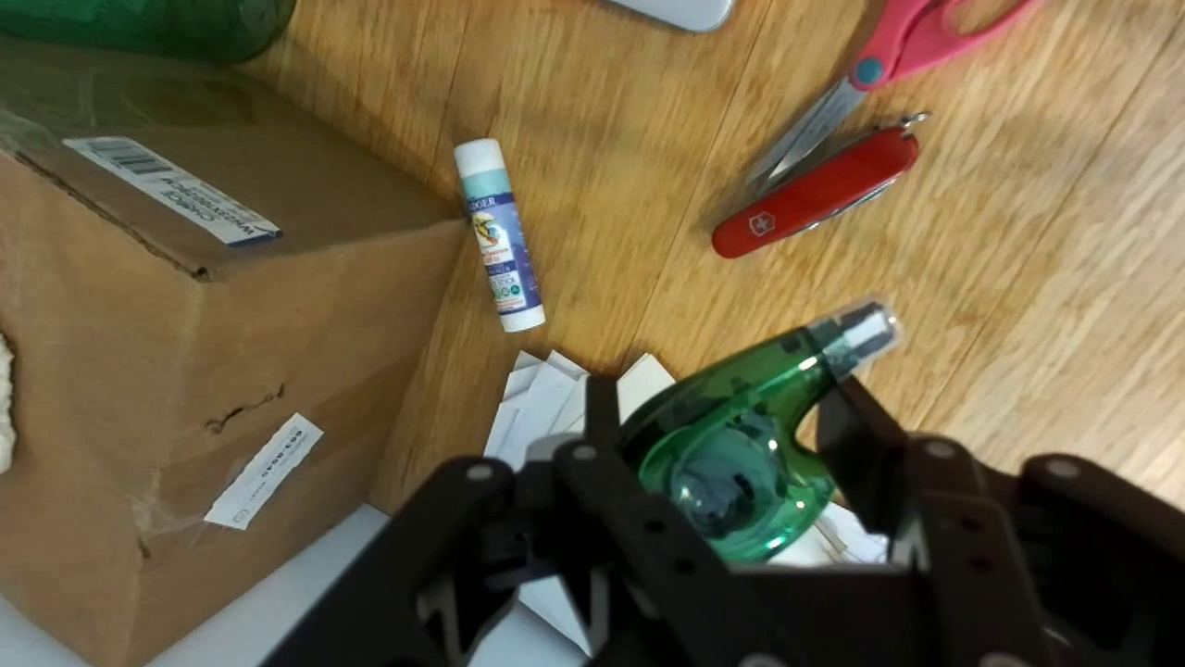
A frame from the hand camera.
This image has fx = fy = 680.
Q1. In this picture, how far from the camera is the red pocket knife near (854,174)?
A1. 0.271m

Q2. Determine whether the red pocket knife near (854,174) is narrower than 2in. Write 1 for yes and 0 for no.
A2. 1

